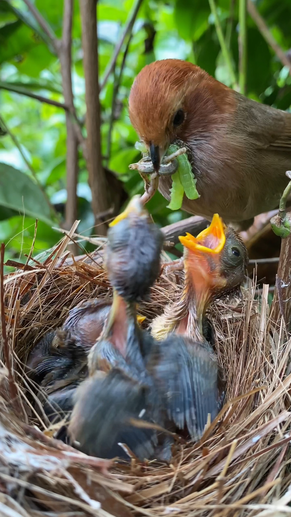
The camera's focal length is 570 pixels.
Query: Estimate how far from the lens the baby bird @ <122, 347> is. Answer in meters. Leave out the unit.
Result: 0.134
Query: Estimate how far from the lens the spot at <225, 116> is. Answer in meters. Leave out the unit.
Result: 0.185
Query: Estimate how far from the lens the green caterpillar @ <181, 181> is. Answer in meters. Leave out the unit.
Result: 0.175
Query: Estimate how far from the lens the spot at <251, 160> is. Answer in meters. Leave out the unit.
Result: 0.189
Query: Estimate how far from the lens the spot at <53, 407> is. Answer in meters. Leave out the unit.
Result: 0.141
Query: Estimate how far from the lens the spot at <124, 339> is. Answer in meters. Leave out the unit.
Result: 0.135
